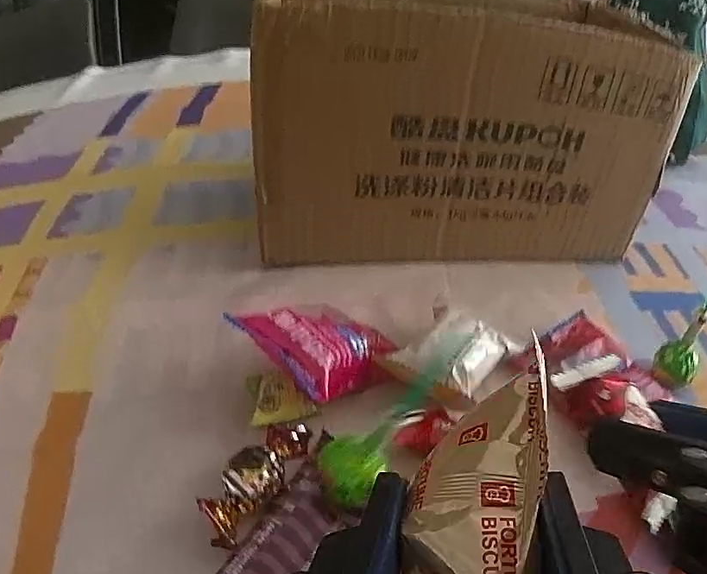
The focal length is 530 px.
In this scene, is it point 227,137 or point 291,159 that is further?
point 227,137

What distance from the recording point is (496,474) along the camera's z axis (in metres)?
0.093

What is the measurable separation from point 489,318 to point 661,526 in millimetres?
139

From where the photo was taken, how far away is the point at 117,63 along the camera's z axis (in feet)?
4.731

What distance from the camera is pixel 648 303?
287mm

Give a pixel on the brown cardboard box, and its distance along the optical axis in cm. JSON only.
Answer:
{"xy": [458, 136], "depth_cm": 25.2}

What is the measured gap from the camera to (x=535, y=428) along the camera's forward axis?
9.8 cm

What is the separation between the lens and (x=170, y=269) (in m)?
0.304

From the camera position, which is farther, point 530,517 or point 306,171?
point 306,171

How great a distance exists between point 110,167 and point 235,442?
30.6 cm

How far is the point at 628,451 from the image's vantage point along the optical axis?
0.448 ft

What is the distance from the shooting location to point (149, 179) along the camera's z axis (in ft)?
1.293

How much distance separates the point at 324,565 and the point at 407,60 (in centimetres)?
20.9

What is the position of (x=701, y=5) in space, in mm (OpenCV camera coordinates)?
(305, -283, 372)

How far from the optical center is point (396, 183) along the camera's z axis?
0.882 feet

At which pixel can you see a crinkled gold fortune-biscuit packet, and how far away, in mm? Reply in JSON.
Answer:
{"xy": [475, 526], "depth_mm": 88}

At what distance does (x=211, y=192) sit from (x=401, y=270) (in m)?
0.162

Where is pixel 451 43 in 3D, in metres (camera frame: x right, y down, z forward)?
(0.039, -0.111, 0.220)

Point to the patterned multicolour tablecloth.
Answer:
(0,457)

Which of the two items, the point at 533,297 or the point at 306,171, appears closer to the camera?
the point at 306,171
